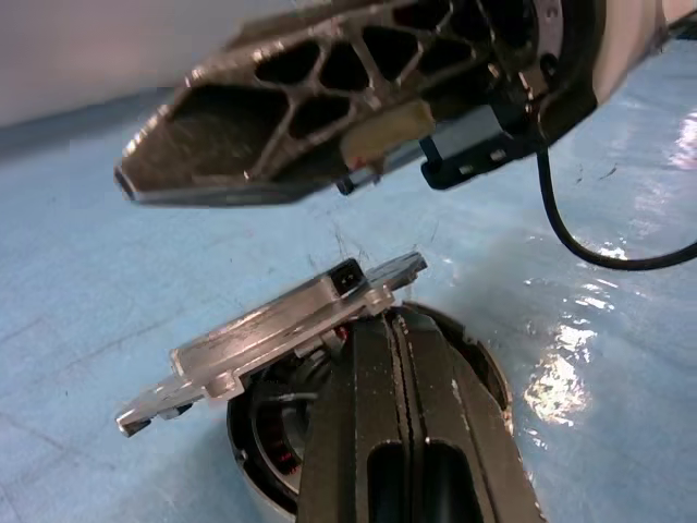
Which is nearer in depth, point (542, 502) or the lid at (272, 332)?
[a] the lid at (272, 332) [b] point (542, 502)
a

Tell me how far it is between the lid at (272, 332) and point (468, 222).
[a] 21.7 centimeters [b] 73.1 centimeters [c] 39.8 centimeters [d] 11.8 centimeters
a

Which is the more distant of point (422, 345) and point (185, 253)?
[a] point (422, 345) [b] point (185, 253)
b

Estimate how far from the lens point (44, 392) is.
[a] 19.0 centimeters [b] 37.2 centimeters [c] 9.7 centimeters [d] 72.9 centimeters
a

What's the camera depth reading for point (362, 29)?
[a] 2.1 centimeters [b] 7.2 centimeters [c] 4.8 centimeters [d] 3.2 centimeters
b

Could you tell me how far apart point (422, 345) and point (48, 409) really are?
[a] 18.4 centimeters [b] 36.2 centimeters [c] 9.3 centimeters [d] 71.4 centimeters
a

Can you measure point (542, 502) to point (185, 253)?
[a] 10.6 centimeters [b] 23.1 centimeters
b

